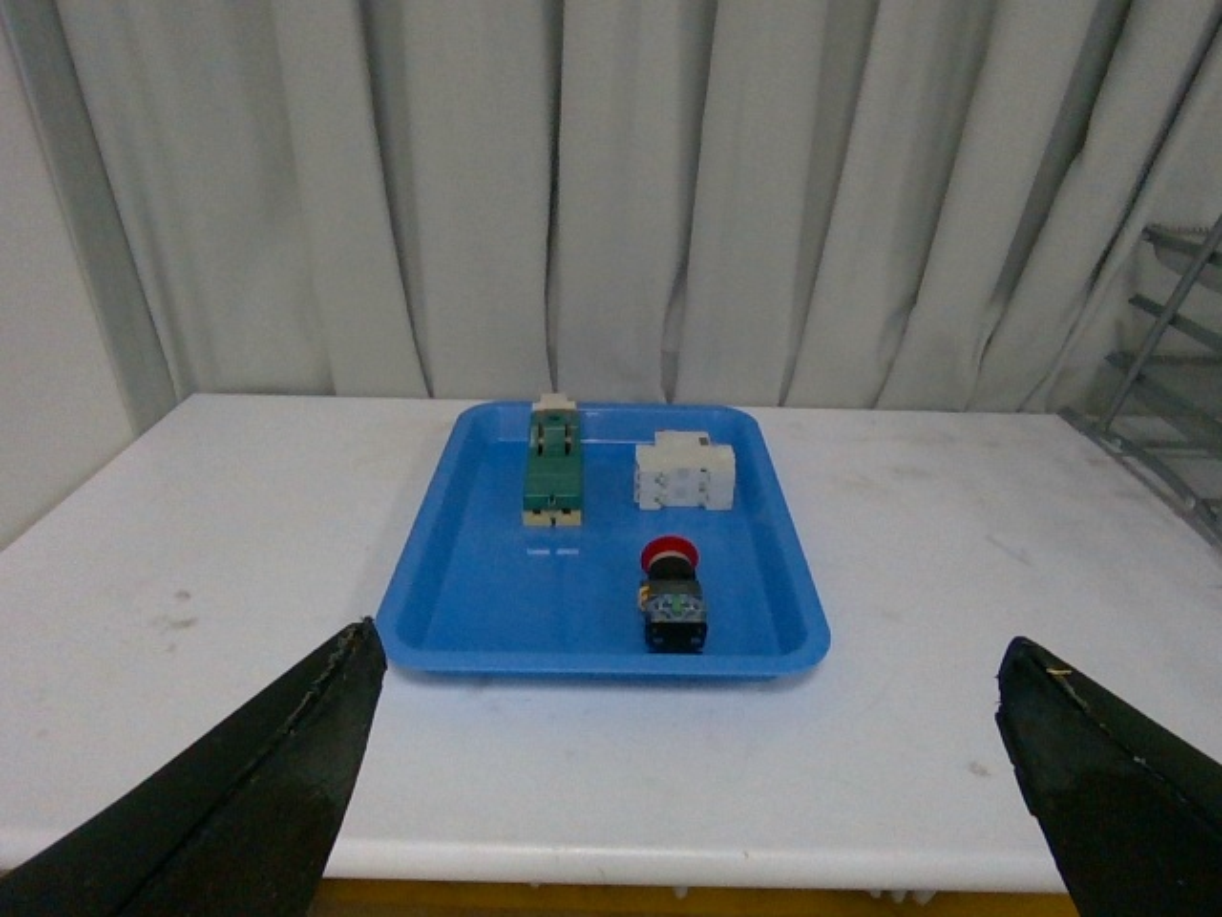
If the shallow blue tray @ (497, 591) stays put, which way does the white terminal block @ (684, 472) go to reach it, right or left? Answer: Left
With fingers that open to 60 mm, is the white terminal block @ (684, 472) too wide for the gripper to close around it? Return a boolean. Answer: True
